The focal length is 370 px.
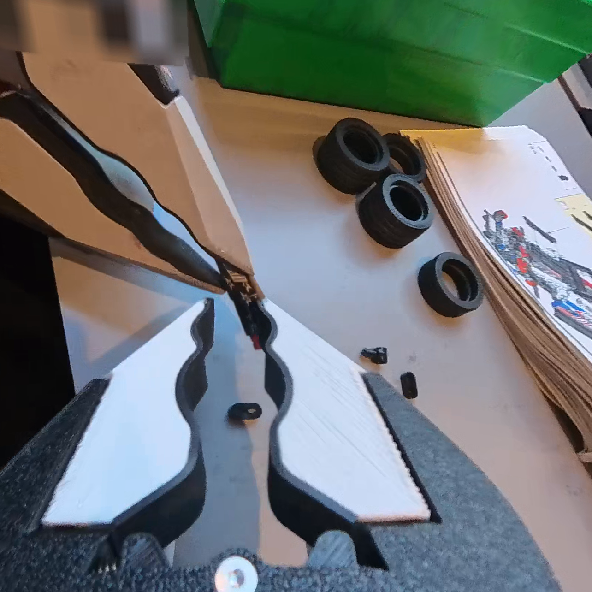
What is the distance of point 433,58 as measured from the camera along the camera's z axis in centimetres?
28.9

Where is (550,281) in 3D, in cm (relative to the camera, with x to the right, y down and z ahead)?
(17.6, -0.7, 30.0)

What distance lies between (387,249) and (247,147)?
0.112 metres

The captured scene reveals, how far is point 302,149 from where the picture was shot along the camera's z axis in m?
0.266

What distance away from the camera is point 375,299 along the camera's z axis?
24.0cm

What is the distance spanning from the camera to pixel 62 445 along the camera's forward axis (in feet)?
0.217

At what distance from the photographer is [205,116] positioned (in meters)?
0.236

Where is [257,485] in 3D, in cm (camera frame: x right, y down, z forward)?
(-1.8, 8.5, 15.6)

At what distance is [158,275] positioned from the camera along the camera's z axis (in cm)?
17.6

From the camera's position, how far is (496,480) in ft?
0.739

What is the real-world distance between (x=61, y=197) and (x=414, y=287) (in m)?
0.211

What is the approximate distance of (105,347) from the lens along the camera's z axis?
0.149 meters

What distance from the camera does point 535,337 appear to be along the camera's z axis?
275mm

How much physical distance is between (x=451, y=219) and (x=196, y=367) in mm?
259

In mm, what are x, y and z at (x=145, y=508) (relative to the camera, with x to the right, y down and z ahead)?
(-26, 37, 57)
